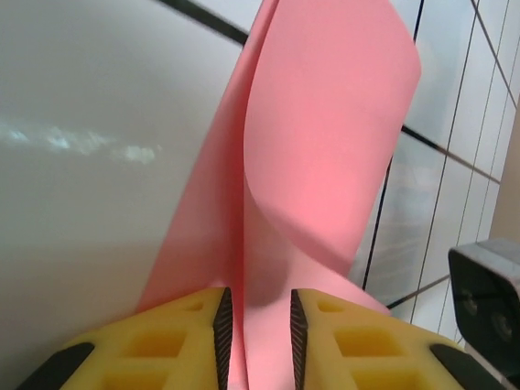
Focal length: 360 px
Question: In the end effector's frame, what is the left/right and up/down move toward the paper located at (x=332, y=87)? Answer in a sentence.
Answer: Relative to where the gripper currently aims, the paper located at (x=332, y=87) lies 1.0 inches right and 1.7 inches up.

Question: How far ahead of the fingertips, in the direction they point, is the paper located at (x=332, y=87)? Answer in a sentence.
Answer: The gripper's remaining advance to be level with the paper located at (x=332, y=87) is 2.2 inches.

